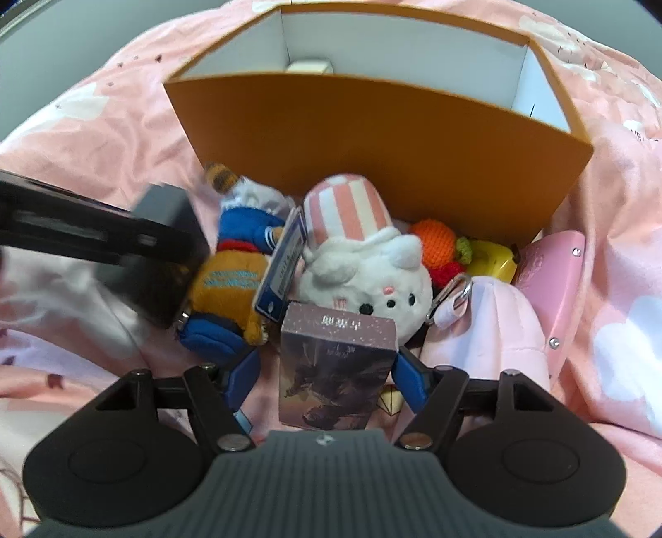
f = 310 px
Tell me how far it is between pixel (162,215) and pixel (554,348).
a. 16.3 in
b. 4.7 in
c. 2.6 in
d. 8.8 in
d. 8.8 in
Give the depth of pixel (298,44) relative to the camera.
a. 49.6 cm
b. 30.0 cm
b. 30.0 cm
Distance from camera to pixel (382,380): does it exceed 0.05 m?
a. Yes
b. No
a. Yes
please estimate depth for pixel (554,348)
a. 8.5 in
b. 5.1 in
b. 5.1 in
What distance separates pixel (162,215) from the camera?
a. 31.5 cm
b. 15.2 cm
b. 15.2 cm
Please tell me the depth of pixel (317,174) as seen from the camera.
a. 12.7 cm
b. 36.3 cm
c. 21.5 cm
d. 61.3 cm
c. 21.5 cm
